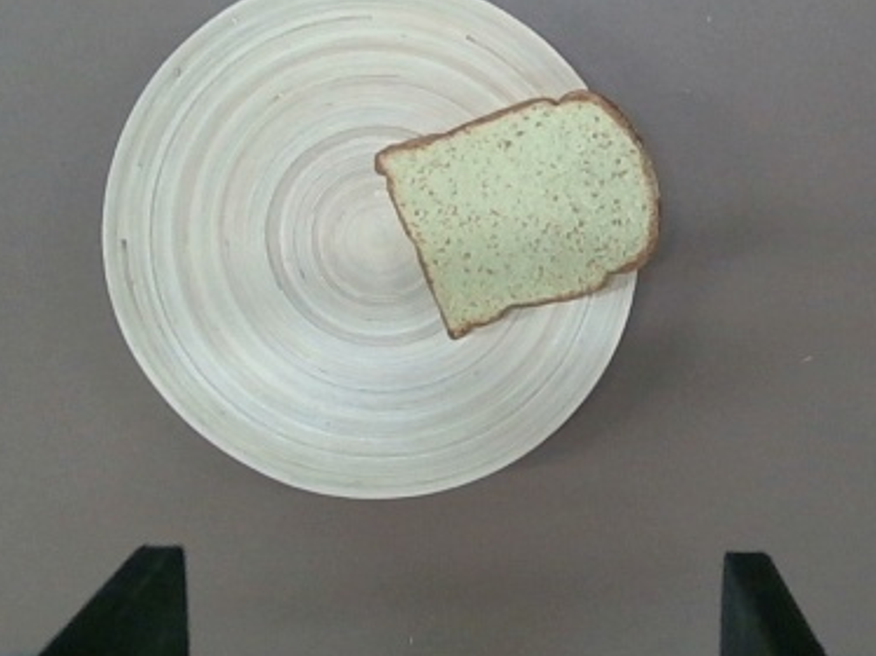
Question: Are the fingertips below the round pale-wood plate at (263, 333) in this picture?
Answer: Yes.

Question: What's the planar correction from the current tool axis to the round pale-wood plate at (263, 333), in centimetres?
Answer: Shift 13.8 centimetres left and 3.3 centimetres down.

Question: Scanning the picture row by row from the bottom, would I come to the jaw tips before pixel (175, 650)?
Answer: No.

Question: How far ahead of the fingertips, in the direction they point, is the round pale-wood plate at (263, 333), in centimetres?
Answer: Roughly 36.7 centimetres ahead of the tips.

